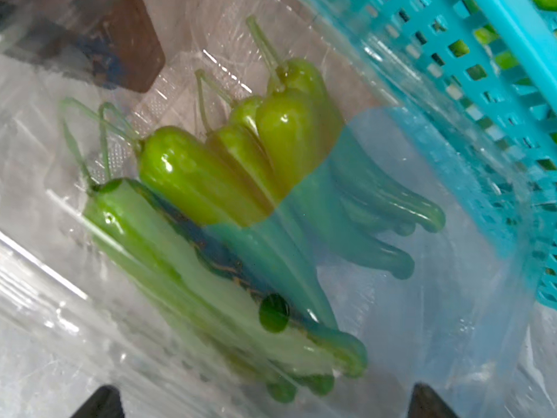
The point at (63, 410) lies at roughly 151mm from the camera.
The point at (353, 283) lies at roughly 202mm from the camera.
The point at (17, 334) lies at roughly 148mm from the camera.
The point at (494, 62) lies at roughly 144mm from the camera.
